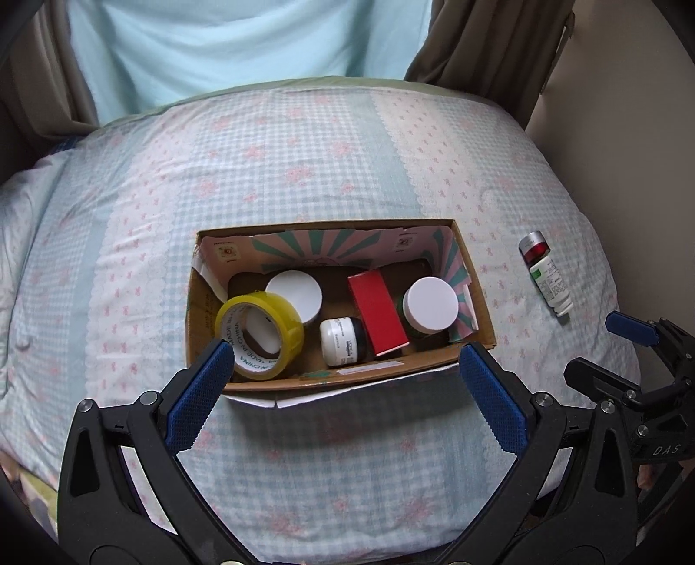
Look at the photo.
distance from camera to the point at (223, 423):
263 millimeters
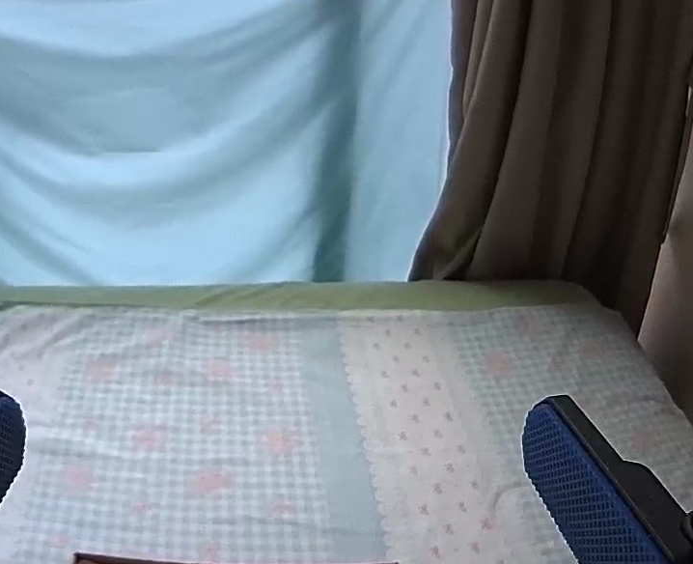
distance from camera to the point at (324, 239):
1276 millimeters
